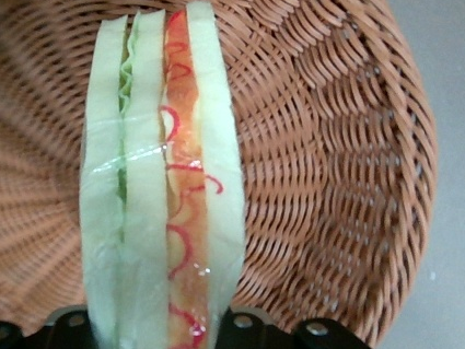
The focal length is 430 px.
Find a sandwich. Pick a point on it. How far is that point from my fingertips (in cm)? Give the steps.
Where the fingertips would meet: pixel (163, 284), depth ≈ 16.3 cm
Sandwich: pixel (154, 198), depth ≈ 12.3 cm
Forward = object depth - fingertip depth = 12.3 - 16.3 = -4.0 cm
Right of the fingertips ≈ 0.0 cm
Down from the fingertips ≈ -3.8 cm
Total distance = √(forward² + right² + down²) = √((-4.0)² + 0.0² + (-3.8)²) = 5.5 cm
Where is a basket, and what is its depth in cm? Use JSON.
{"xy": [313, 90], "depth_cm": 22.1}
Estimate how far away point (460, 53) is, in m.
0.231
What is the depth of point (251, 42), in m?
0.216
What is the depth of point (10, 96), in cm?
22.7
